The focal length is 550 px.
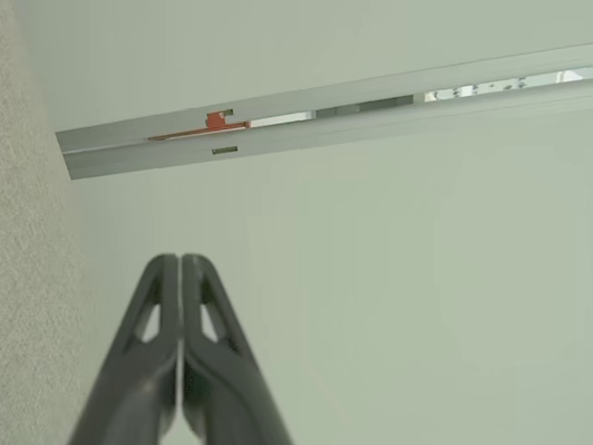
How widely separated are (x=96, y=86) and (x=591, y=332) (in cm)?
84.5

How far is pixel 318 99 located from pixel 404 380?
52.6 centimetres

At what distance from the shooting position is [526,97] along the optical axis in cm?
75.9

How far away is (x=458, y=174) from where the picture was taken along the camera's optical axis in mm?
811

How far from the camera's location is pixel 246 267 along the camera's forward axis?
33.30 inches

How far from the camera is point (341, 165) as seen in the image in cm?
78.4

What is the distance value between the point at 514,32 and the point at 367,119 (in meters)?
0.188

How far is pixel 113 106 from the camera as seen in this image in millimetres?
699

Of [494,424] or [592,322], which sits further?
[494,424]

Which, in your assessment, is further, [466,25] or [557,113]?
[557,113]

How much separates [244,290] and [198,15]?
41.5 cm

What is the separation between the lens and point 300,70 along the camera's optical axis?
71.4 centimetres

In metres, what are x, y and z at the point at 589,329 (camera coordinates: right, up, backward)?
(0.446, -0.169, -0.968)

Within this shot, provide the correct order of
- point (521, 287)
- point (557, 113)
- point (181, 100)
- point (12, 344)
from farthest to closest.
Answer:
point (521, 287) → point (557, 113) → point (181, 100) → point (12, 344)

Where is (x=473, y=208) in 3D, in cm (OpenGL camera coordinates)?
(23.8, 2.0, -83.9)

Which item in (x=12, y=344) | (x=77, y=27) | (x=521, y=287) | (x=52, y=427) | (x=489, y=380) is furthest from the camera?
(x=489, y=380)

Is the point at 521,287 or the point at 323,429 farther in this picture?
the point at 323,429

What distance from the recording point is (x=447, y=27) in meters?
0.711

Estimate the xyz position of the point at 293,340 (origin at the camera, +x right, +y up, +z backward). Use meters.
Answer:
(-0.005, -0.196, -0.928)

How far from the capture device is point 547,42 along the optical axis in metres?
0.733

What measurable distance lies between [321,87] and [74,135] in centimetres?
33.5

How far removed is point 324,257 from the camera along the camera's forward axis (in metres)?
0.853

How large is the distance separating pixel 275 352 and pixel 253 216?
26.5cm
